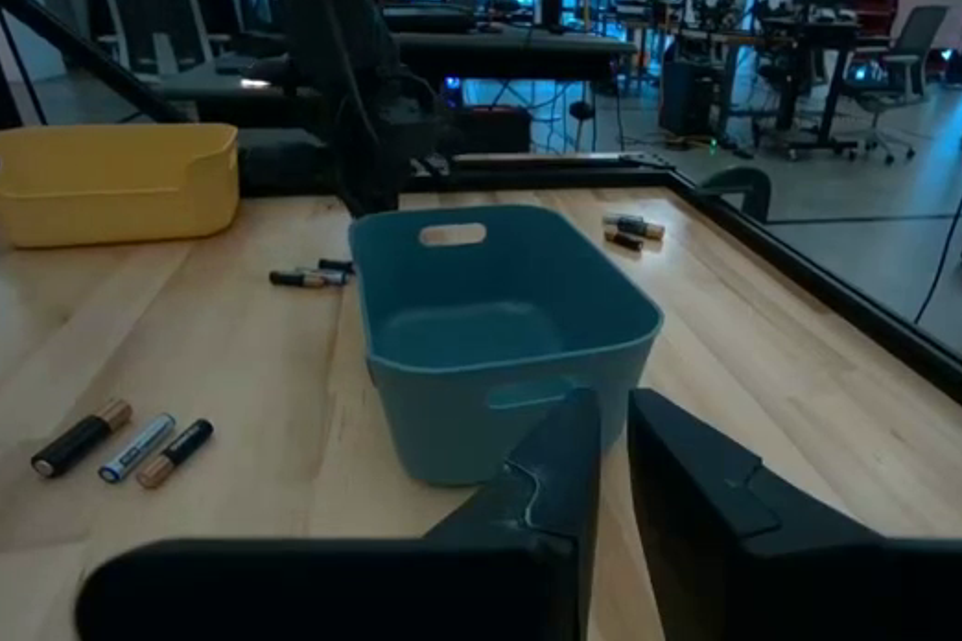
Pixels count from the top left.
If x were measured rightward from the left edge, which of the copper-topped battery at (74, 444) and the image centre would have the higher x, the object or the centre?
the centre
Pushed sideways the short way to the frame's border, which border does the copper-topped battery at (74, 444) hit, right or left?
left
